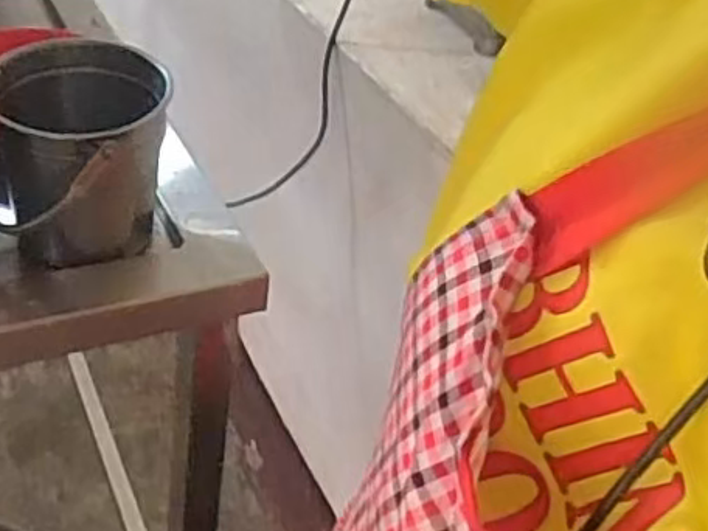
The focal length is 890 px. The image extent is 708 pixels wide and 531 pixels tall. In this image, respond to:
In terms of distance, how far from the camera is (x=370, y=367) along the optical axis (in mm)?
1166

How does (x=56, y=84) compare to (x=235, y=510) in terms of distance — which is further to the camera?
(x=235, y=510)

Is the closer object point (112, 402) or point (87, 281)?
point (87, 281)

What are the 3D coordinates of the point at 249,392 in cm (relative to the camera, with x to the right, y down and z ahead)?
(-18.3, 21.8, 154.5)

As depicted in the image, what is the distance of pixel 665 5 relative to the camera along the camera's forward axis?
0.776 feet

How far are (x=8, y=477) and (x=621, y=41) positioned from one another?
1.39 metres

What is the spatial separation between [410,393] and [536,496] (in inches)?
1.80

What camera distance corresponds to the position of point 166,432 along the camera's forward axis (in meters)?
1.54

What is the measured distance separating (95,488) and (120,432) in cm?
12.2

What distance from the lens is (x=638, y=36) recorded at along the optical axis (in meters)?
0.24

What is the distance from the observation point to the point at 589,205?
0.752 ft

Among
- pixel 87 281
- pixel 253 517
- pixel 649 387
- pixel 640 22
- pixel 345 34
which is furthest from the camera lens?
pixel 253 517

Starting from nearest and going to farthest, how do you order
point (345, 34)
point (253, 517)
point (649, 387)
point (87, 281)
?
point (649, 387), point (87, 281), point (345, 34), point (253, 517)

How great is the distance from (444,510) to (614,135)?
0.11m

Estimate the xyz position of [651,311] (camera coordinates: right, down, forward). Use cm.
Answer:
(6.7, 1.0, 21.2)

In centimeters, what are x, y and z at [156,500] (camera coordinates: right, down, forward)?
(-32.4, 38.3, 145.3)

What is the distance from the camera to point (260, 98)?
1237 millimetres

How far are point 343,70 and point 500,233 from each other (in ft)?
2.84

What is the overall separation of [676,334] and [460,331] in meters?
0.06

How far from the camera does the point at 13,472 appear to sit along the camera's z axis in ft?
4.69

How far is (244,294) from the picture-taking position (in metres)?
0.67

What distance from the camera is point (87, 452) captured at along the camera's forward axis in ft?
4.87

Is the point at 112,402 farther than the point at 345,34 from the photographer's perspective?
Yes
